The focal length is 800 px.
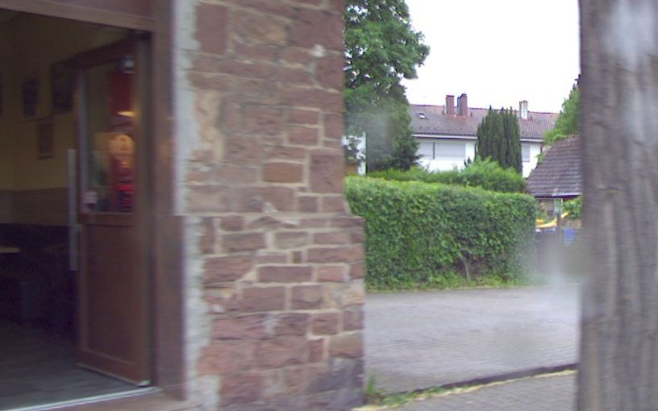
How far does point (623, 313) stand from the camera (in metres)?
4.56

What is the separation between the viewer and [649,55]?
103 inches

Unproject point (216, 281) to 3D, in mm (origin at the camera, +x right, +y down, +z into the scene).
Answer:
(-658, 445, 4934)

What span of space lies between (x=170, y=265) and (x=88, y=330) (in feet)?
4.01

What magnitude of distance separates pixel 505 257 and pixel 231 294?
518 inches

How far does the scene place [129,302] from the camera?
5.33 metres

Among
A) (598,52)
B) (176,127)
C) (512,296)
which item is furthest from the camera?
(512,296)

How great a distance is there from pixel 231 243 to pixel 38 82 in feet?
18.8

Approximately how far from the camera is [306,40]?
5.44m

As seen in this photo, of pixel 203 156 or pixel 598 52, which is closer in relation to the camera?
pixel 598 52

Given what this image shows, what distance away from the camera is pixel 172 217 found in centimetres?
496

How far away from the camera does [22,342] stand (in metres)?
7.05

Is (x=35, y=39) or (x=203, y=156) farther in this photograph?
(x=35, y=39)

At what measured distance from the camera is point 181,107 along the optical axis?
4933 millimetres

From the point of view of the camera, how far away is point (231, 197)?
16.8 feet

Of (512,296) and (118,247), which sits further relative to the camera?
(512,296)

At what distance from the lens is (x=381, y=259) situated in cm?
1542

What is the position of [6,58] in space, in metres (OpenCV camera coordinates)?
(-3.81, -1.69, 10.39)

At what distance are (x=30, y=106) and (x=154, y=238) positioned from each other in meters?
6.25

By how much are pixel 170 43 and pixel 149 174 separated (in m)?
0.78

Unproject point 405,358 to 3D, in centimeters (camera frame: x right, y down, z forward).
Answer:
(73, 140, 752)

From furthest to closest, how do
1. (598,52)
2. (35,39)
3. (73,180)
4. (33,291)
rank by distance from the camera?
(35,39), (33,291), (73,180), (598,52)

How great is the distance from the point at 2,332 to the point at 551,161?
29211 millimetres
